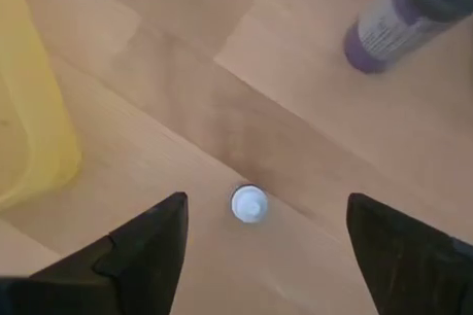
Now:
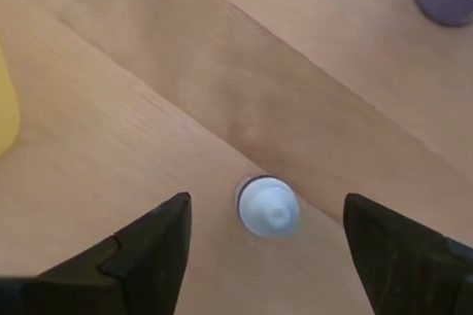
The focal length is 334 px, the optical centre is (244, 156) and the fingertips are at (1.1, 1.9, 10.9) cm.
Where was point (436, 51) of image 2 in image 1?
[363, 91]
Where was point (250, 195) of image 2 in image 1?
[238, 197]
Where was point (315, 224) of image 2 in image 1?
[286, 216]
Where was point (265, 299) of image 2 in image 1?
[255, 267]
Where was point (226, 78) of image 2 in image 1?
[217, 117]
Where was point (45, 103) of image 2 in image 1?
[98, 142]
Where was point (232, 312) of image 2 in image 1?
[232, 277]
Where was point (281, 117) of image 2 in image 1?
[257, 142]
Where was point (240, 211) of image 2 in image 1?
[233, 209]
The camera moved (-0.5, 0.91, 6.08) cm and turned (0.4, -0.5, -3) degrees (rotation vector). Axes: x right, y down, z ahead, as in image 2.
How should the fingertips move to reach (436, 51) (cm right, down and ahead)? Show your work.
In image 1: (363, 91)
Lens distortion: small
With the camera's turn undone = (363, 91) rotated by (-0.4, 0.5, 3) degrees = (369, 100)
Shift in x = 369 − 436 = -67 px
Pixels from centre = 369 − 244 = 125 px
Depth = (focal length × move right − pixels from centre × move ahead) ÷ shift = (334 × (-0.5) − 125 × 6.08) ÷ (-67) = (-167 − 760) ÷ (-67) = -927 ÷ (-67) = 13.8 cm
Right of the camera = (x − centre x) × depth ÷ focal length = (436 − 244) × 13.8 ÷ 334 = 7.9 cm
Down from the camera = (y − centre y) × depth ÷ focal length = (51 − 156) × 13.8 ÷ 334 = -4.3 cm
Offset = (right, down, depth) − fingertips = (7.9, -4.3, 13.8) − (1.1, 1.9, 10.9) = (6.8, -6.2, 2.9) cm
If I closed now, would that point be between the fingertips? no
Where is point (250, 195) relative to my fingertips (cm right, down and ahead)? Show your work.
In image 1: (238, 197)
Lens distortion: small, but the shift is too small to rely on once the turn is undone
Depth ≈ 11.5 cm
Right of the camera = (x − centre x) × depth ÷ focal length = (250 − 244) × 11.5 ÷ 334 = 0.2 cm
Down from the camera = (y − centre y) × depth ÷ focal length = (195 − 156) × 11.5 ÷ 334 = 1.3 cm
Offset = (right, down, depth) − fingertips = (0.2, 1.3, 11.5) − (1.1, 1.9, 10.9) = (-0.9, -0.6, 0.6) cm
If I closed now, would that point be between the fingertips? maybe
